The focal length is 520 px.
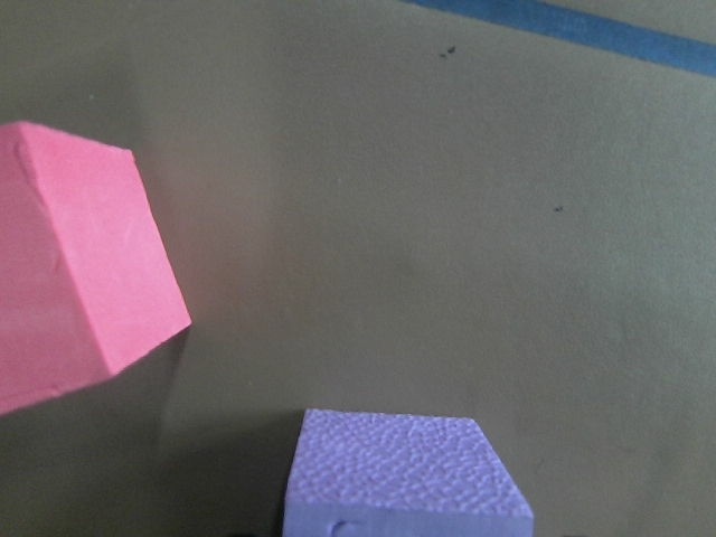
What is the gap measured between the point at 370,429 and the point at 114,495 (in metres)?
0.098

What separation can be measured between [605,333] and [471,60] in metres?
0.106

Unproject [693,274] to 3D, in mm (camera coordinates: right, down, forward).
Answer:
(117, 3, 181)

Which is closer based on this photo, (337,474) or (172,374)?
(337,474)

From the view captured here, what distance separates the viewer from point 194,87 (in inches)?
6.79

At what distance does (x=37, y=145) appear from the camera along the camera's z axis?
11.8 centimetres

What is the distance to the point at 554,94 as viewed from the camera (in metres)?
0.174

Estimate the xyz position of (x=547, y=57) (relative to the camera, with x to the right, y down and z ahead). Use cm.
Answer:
(6.3, -7.0, 17.3)

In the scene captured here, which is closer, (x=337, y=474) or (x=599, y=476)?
(x=337, y=474)

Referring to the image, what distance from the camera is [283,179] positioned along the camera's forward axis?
0.577ft

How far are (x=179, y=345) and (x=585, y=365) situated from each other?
144 mm

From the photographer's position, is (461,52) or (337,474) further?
(461,52)

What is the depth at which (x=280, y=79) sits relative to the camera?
0.173 m

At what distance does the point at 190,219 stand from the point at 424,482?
0.368 feet

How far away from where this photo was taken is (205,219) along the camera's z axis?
17.7 centimetres

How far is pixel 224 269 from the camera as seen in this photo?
0.587 ft

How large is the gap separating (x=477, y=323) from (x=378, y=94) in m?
0.086

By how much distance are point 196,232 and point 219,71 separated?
0.054 m

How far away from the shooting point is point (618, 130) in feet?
0.577

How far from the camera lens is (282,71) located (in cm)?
17.2

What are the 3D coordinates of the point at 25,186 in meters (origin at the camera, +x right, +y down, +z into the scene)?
(-0.074, -0.018, 0.114)
